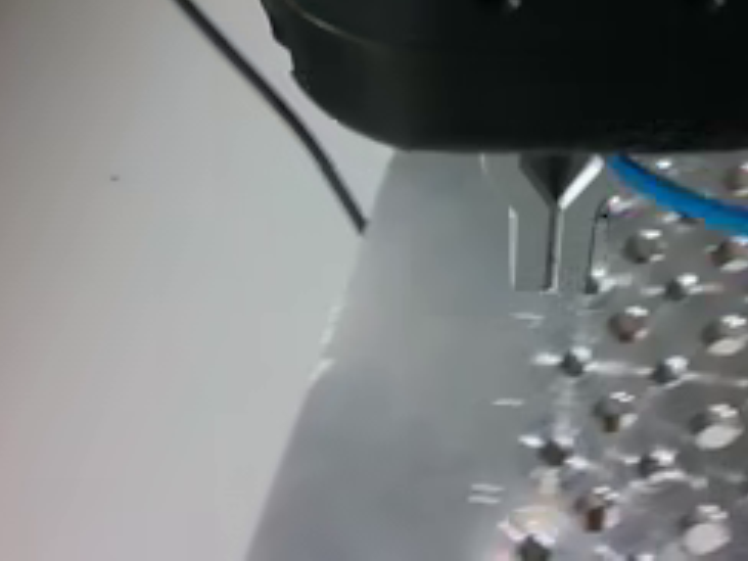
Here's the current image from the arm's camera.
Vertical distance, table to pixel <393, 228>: 0.0 cm
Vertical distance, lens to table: 18.1 cm
